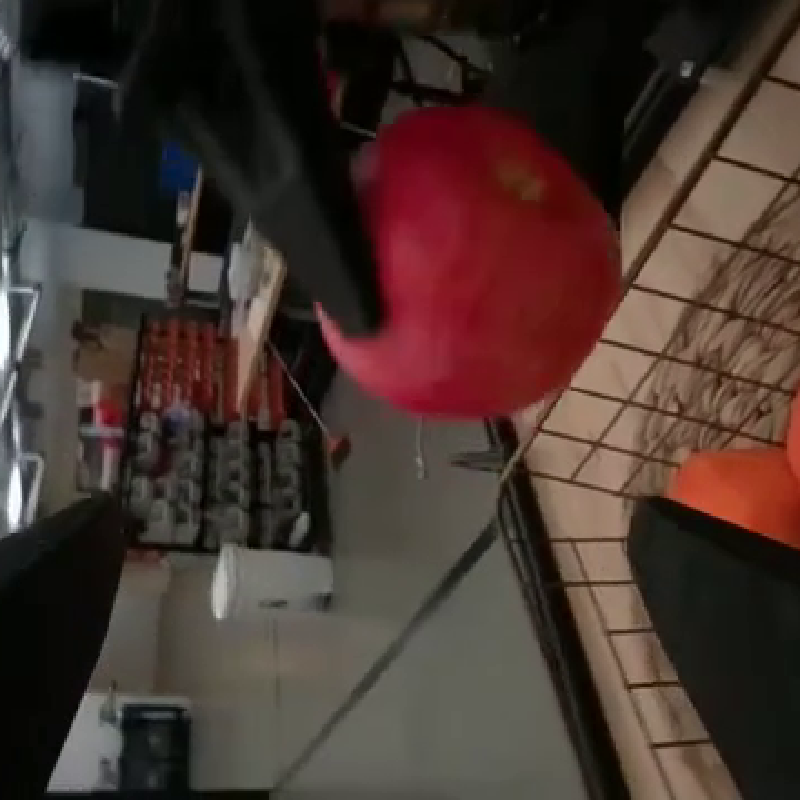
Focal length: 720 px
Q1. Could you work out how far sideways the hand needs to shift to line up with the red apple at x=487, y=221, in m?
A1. right by 0.022 meters

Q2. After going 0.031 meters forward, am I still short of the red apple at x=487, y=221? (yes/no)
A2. yes

